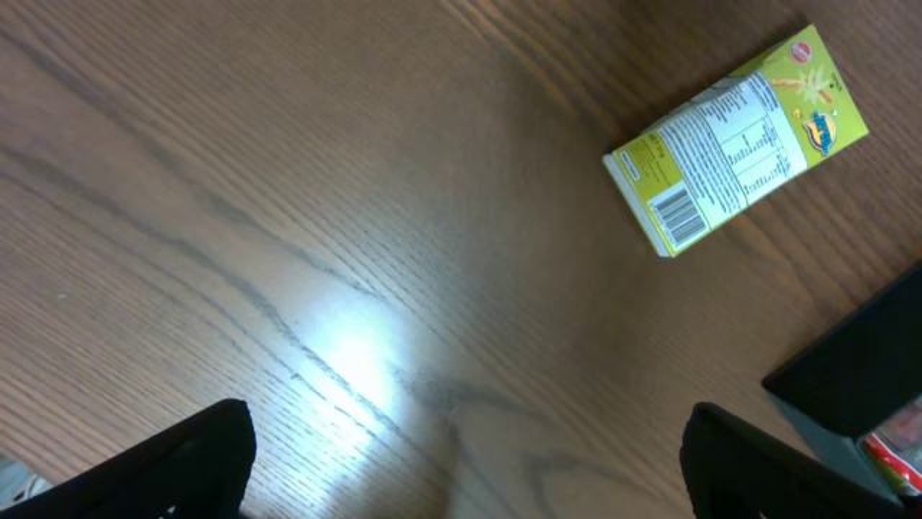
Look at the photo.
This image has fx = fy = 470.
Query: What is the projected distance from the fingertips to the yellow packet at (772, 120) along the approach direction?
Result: Something like 22.6cm.
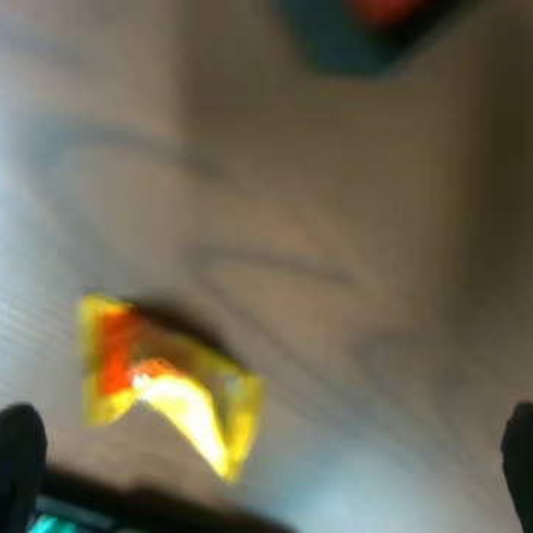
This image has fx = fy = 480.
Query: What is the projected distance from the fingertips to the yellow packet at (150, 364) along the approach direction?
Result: Something like 12.6cm.
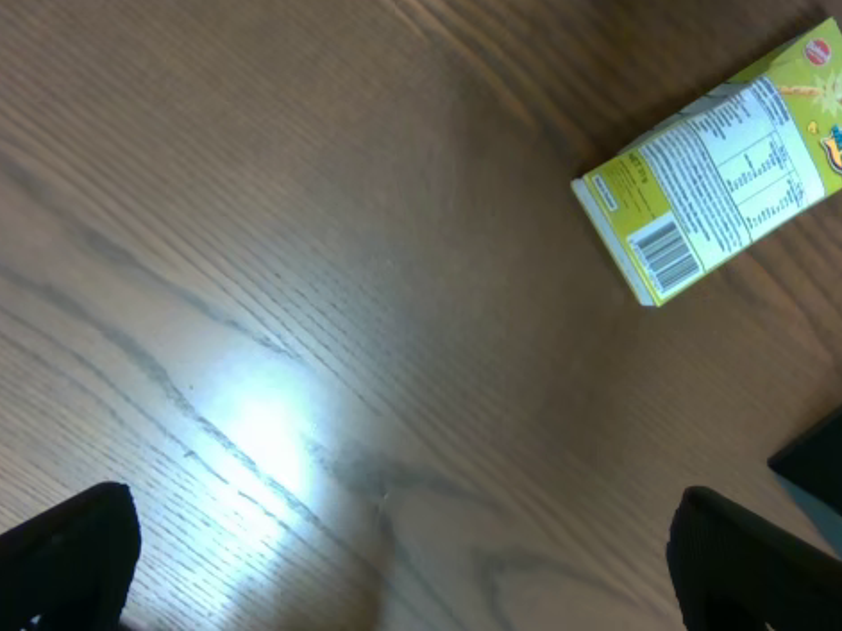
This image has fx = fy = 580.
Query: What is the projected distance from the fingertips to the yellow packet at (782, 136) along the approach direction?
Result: Something like 22.5cm.
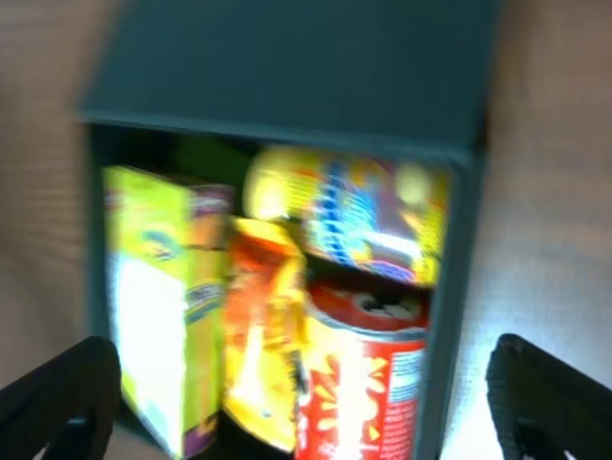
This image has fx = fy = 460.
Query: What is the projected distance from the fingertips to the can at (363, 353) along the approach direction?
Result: Something like 8.0cm.
